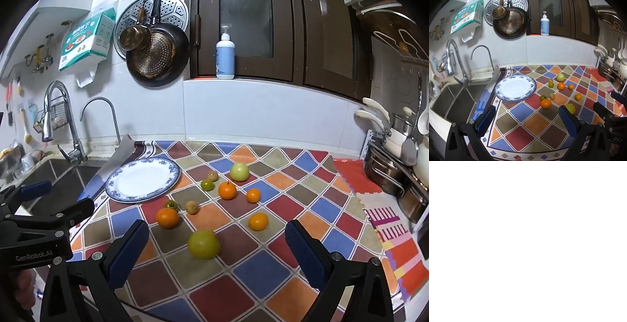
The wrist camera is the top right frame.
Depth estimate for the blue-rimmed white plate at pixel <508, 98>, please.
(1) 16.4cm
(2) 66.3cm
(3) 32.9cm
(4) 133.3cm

(3) 32.9cm

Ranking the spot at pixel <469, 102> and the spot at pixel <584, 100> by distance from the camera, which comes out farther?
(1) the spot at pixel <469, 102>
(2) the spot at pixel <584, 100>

(1) the spot at pixel <469, 102>

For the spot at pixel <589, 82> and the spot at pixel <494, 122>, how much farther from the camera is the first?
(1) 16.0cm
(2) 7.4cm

(1) 16.0cm

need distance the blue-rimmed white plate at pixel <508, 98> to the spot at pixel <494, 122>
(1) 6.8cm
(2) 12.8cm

(2) 12.8cm

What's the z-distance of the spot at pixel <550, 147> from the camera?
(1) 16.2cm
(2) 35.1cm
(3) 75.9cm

(1) 16.2cm

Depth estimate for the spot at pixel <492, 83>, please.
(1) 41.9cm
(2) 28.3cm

(1) 41.9cm

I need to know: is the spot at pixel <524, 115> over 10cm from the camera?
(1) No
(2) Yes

(2) Yes

